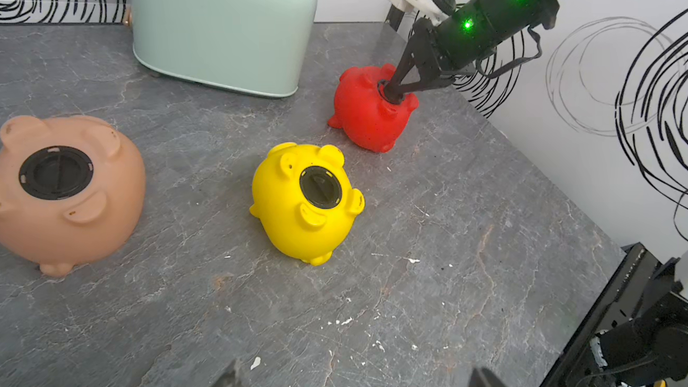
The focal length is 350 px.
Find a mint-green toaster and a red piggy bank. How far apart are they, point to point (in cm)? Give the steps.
Mint-green toaster: pixel (220, 21), depth ~ 43.8 cm
Red piggy bank: pixel (370, 119), depth ~ 49.2 cm
Difference across the image ~ 21.7 cm
Depth difference = 49.2 - 43.8 = 5.4 cm
Distance = sqrt(difference across the image**2 + depth difference**2) = sqrt(21.7**2 + 5.4**2) = 22.4 cm
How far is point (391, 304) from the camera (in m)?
0.402
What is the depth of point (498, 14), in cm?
36.8
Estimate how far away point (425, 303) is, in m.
0.417
